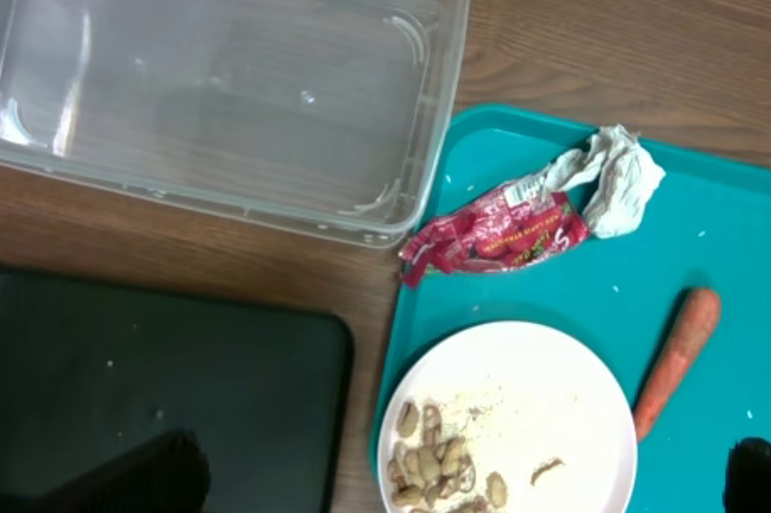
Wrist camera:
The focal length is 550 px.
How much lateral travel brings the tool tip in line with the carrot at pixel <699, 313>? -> That's 6.8 inches to the right.
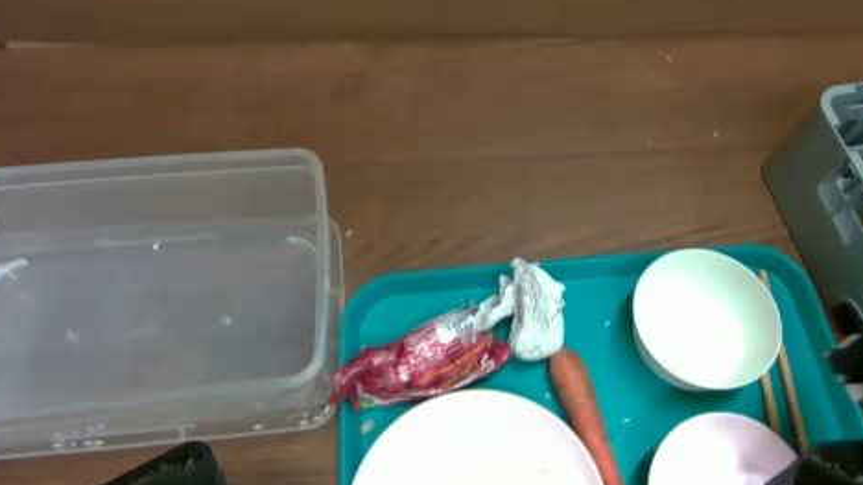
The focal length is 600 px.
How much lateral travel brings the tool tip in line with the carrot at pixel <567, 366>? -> That's 1.8 inches to the right.
